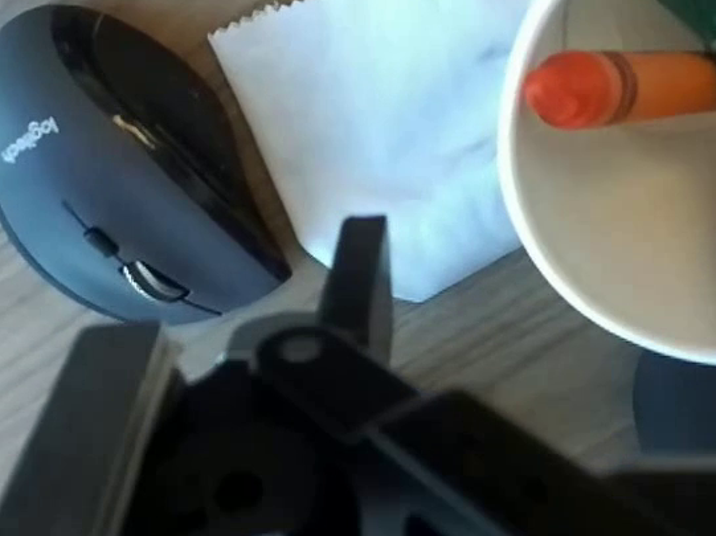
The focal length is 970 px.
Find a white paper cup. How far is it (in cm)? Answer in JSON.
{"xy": [627, 195], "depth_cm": 22.3}
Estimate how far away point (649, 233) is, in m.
0.214
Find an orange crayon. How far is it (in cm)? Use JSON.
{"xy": [593, 89], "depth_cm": 18.1}
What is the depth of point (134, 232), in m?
0.268
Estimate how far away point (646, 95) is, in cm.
19.8
